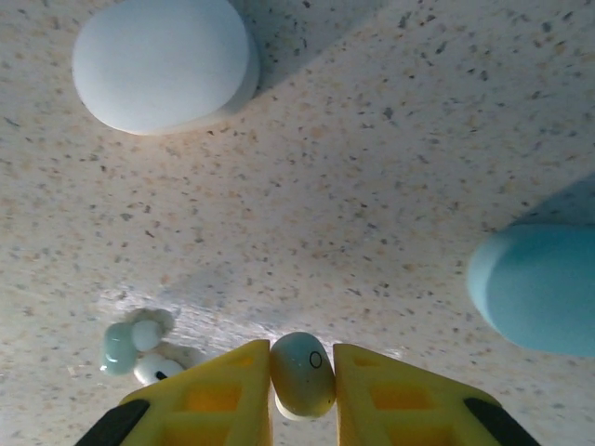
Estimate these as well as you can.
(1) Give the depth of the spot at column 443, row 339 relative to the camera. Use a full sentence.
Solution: The spot at column 443, row 339 is at a depth of 14.2 centimeters.
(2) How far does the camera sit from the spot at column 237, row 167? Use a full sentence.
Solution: The spot at column 237, row 167 lies at roughly 14.0 centimeters from the camera.
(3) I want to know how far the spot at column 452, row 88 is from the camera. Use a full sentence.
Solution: Seen from the camera, the spot at column 452, row 88 lies at a depth of 12.9 centimeters.
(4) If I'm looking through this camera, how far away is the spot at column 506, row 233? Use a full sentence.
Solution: The image puts the spot at column 506, row 233 at a depth of 12.5 centimeters.
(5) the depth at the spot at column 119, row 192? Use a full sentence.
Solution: The image puts the spot at column 119, row 192 at a depth of 14.7 centimeters.
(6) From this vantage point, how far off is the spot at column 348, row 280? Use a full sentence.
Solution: The spot at column 348, row 280 lies at roughly 14.2 centimeters from the camera.
